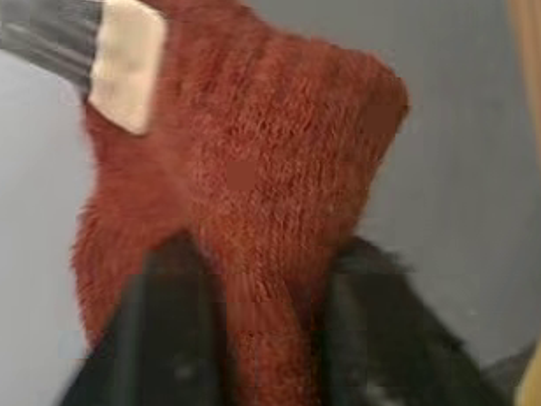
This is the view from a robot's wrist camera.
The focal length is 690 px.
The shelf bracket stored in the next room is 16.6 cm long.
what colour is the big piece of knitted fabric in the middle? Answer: The knitted fabric is rust red.
How much more remote from the camera is the surface at <118, 178> than the surface at <238, 146>? Give it in cm. Answer: 2.4
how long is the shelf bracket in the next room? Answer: The shelf bracket is 16.6 cm long.
In this picture, how far from the camera is the spot at <14, 6>? Give it in cm. Answer: 11.2
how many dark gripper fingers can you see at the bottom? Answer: Two fingers
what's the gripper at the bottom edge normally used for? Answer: It's used for grasping and holding objects.
